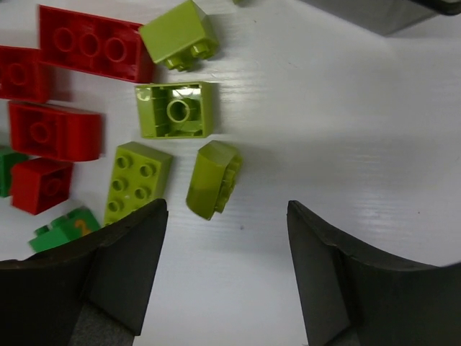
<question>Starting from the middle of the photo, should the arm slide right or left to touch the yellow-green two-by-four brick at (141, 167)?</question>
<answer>left</answer>
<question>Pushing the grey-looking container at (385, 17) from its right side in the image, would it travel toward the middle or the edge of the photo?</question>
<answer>the middle</answer>
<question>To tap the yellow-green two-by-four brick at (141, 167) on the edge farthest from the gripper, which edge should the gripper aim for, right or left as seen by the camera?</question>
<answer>left</answer>
